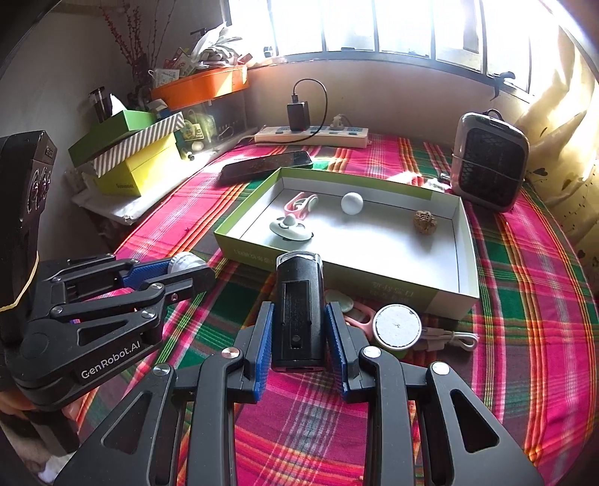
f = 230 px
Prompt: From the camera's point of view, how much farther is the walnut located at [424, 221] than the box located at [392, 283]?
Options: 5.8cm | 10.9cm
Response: 5.8cm

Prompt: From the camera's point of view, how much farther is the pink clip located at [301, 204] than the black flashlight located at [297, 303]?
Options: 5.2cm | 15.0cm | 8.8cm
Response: 15.0cm

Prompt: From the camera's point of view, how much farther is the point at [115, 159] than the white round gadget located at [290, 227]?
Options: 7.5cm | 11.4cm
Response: 7.5cm

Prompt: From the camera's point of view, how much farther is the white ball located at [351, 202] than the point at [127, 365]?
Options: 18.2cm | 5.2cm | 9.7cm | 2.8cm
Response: 18.2cm

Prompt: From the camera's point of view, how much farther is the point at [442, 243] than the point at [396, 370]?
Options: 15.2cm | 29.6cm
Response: 15.2cm

